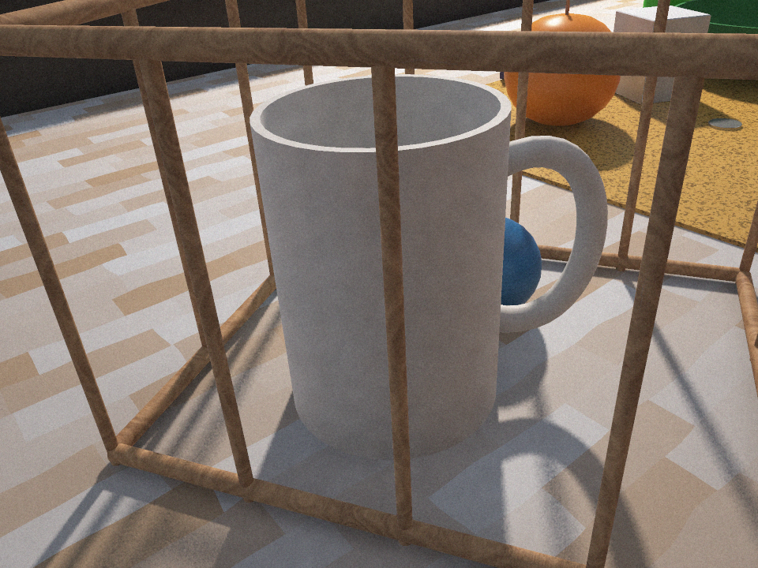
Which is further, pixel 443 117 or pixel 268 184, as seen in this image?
pixel 443 117

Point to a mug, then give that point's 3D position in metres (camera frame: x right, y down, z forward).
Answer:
(437, 252), at (0.016, -0.009, 0.177)

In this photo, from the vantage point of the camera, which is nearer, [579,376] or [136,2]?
[136,2]

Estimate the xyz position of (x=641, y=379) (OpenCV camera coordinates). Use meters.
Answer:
(0.054, 0.020, 0.132)

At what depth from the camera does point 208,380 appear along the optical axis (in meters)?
0.26

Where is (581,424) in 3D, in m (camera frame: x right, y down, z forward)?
(0.070, 0.048, 0.224)

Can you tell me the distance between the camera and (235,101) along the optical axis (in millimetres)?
599

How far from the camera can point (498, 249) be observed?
0.20m

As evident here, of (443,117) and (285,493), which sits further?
(443,117)

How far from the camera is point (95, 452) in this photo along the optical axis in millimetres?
225

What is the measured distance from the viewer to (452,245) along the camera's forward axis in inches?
7.01

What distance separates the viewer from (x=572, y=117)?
45.9 cm

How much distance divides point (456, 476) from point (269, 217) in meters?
0.10

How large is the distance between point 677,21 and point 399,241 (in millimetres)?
455

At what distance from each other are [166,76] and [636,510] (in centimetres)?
63.5

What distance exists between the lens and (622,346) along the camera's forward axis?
260 mm

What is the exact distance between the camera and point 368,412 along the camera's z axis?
20.5 centimetres

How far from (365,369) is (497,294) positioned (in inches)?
1.93
